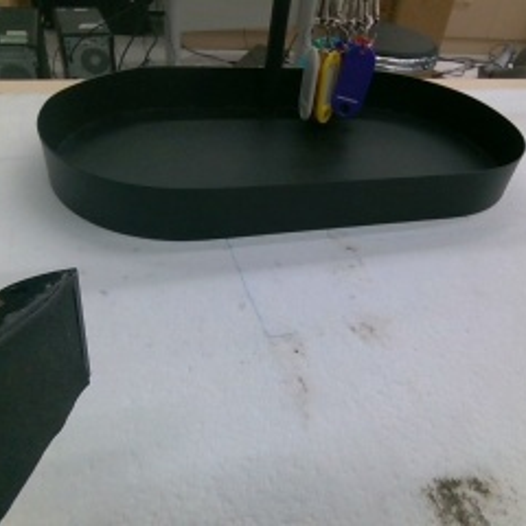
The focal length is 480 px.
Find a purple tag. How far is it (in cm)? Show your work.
Position in the image: (356, 71)
Edge pixels: (345, 117), (363, 45)
Apparent size = √((363 - 345)² + (117 - 45)²) = 74 px
Physical size ≈ 4.7 cm
Depth = focal length × physical size / apparent size = 480 × 4.7 / 74 = 30.5 cm
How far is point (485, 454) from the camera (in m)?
0.16
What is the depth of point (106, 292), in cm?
20.4
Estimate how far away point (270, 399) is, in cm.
17.2
